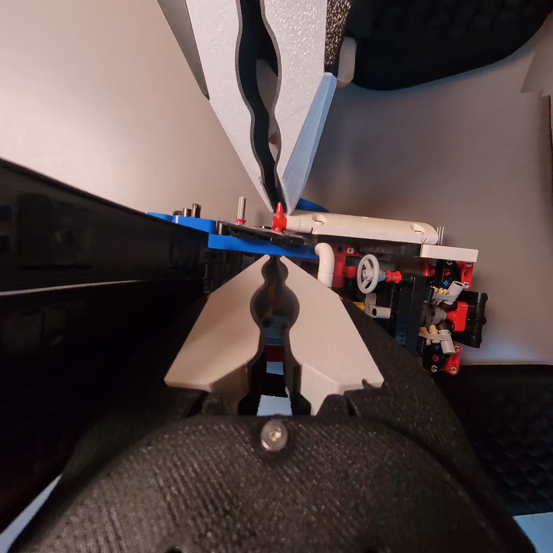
1. Point column 135, row 243: more than 0.1 m from the lens or not? (Y/N)
N.
2. Identify whichever of point column 224, row 117 and point column 506, row 389 lies farther from the camera.
Point column 506, row 389.
3. How far off is point column 207, row 458 from point column 403, row 59 in m? No need to be exact.
0.26 m.
4. How far away from the viewer does point column 406, row 141 sit in m? No need to be exact.
0.19 m.
5. In this picture, how far from the camera is point column 443, row 96 in m? No need to be exact.
0.19 m.
